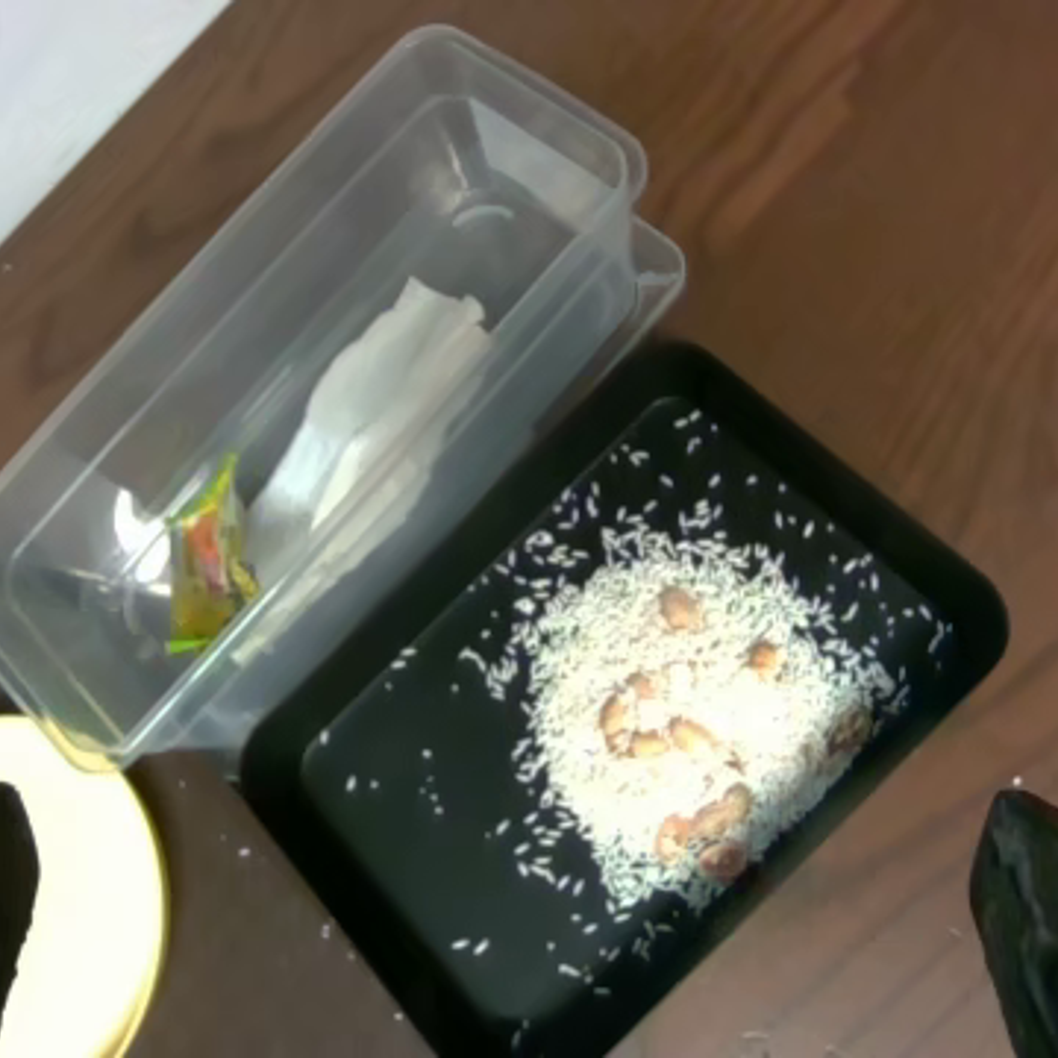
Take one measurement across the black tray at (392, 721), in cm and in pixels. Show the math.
Actual span ~ 28.6 cm
Edges: (367, 959), (849, 472)
Span in pixels = sqrt((849 - 367)**2 + (959 - 472)**2) = 685 px
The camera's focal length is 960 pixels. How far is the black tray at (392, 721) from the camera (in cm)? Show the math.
Depth = focal length * actual span / span in pixels = 960 * 28.6 / 685 = 40.1 cm
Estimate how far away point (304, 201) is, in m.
0.42
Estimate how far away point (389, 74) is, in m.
0.41
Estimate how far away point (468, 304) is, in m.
0.45
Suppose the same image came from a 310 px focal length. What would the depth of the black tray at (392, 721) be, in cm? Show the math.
Depth = focal length * actual span / span in pixels = 310 * 28.6 / 685 = 12.9 cm
